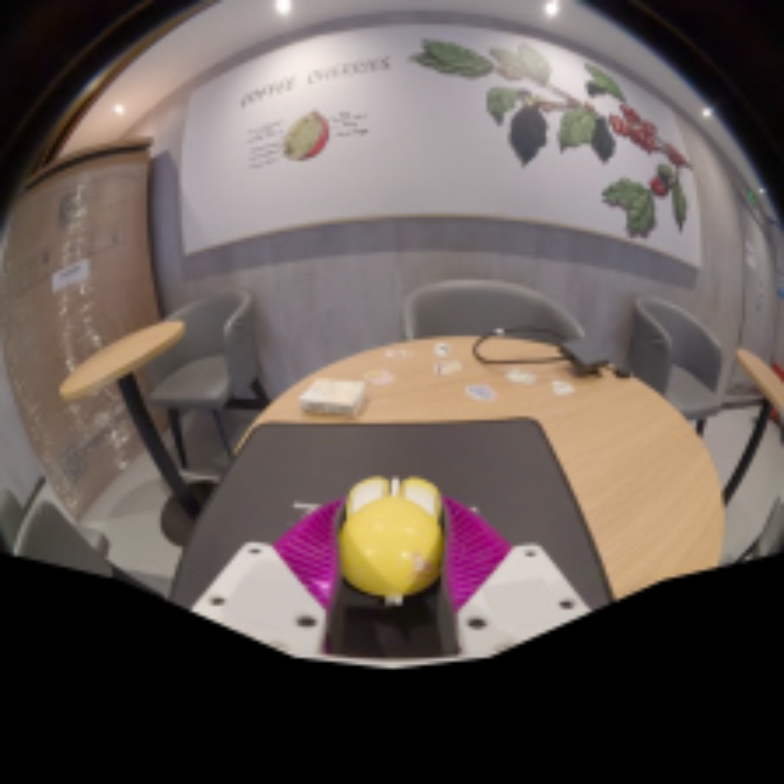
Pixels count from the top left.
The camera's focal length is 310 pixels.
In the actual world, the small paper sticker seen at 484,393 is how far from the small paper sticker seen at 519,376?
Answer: 7.3cm
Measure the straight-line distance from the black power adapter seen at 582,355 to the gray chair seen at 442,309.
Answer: 73.3cm
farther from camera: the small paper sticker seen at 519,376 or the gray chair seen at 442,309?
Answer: the gray chair
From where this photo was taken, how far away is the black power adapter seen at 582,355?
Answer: 36.3cm
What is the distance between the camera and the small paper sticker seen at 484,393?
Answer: 34.9cm
